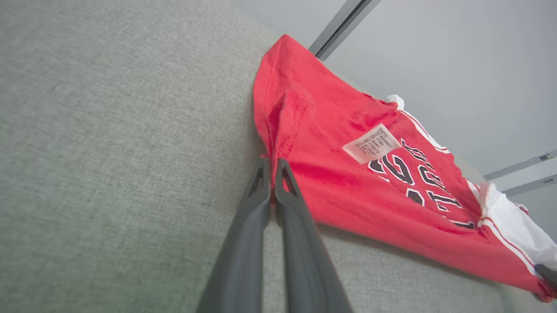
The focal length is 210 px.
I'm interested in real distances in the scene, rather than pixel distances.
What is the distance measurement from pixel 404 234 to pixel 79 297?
20.4cm

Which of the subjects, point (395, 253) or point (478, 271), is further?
point (478, 271)

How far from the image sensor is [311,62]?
25.2 centimetres

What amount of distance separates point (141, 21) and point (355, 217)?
0.229 meters

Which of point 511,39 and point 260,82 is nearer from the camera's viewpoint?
point 260,82

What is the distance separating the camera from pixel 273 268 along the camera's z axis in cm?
12.6

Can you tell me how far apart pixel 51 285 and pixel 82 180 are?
4.5 centimetres

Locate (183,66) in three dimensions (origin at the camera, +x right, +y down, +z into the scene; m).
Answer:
(-0.075, -0.066, 0.168)

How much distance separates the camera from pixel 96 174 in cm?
10.5

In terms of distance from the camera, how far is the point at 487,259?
204 millimetres

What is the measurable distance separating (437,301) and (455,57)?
2.214 ft

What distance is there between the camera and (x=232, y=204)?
132 mm

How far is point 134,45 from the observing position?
15.4 cm

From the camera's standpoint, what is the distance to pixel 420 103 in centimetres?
72.3

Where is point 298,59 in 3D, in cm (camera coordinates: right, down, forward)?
(2.3, -10.1, 24.1)

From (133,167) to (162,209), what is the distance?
28 millimetres

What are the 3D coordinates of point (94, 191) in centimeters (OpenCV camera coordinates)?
(-8.9, 2.1, 10.1)

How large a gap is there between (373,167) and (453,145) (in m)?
0.904

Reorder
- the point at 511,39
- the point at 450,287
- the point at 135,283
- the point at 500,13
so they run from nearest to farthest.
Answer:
the point at 135,283 → the point at 450,287 → the point at 500,13 → the point at 511,39

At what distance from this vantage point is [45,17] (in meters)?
0.131

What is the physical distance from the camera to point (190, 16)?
0.685 feet

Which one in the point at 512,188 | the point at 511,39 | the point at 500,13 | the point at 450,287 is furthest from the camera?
the point at 512,188
